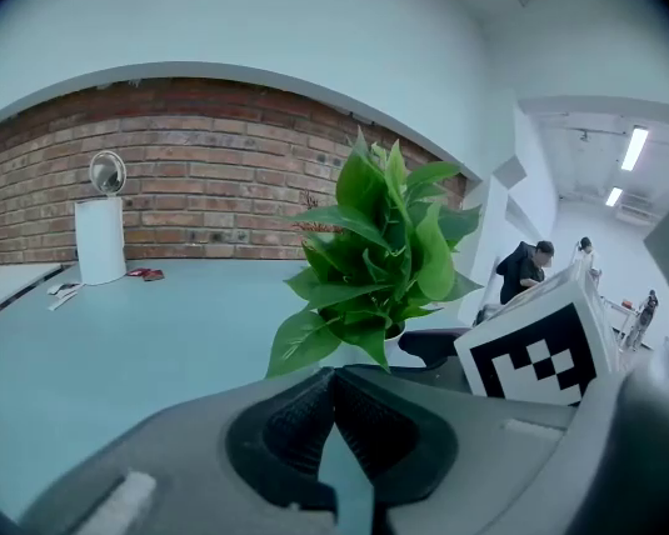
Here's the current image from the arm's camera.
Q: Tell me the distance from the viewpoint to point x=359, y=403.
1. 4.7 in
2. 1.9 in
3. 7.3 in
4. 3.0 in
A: 4
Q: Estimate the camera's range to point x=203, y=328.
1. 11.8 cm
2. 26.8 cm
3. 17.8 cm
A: 2
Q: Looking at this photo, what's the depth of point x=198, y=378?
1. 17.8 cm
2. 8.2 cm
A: 1
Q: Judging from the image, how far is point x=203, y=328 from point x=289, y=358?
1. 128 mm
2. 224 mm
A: 2
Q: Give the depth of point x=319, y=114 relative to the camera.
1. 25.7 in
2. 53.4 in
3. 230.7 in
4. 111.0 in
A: 1
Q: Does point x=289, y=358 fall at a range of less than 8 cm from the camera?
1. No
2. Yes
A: 1
